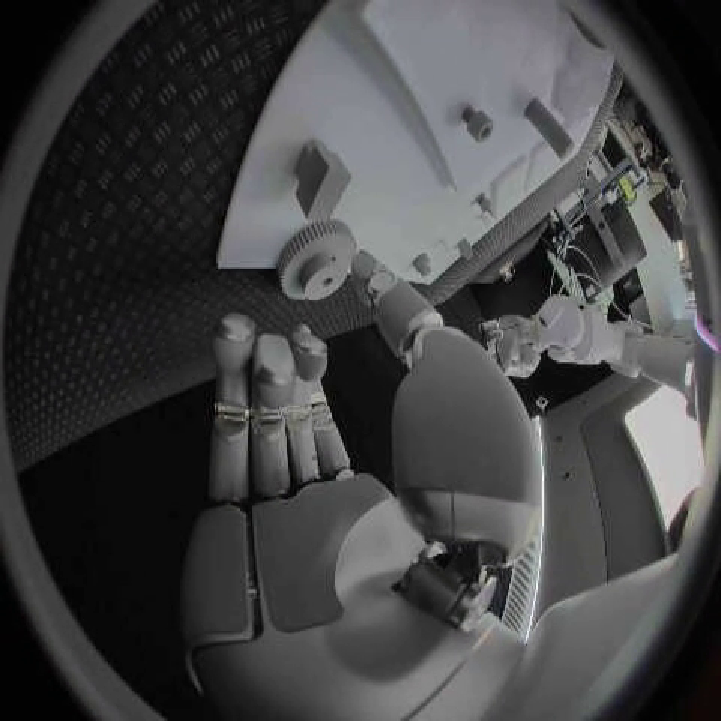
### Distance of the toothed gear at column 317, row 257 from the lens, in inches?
Roughly 4.8 in.

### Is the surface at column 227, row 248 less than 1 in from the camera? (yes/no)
no

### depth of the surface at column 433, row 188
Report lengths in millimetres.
Its depth is about 136 mm.

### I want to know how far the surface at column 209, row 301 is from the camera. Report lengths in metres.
0.117 m or so.

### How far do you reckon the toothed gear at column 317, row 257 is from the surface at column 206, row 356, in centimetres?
They're about 13.3 cm apart.

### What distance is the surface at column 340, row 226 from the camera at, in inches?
That's 4.8 in.

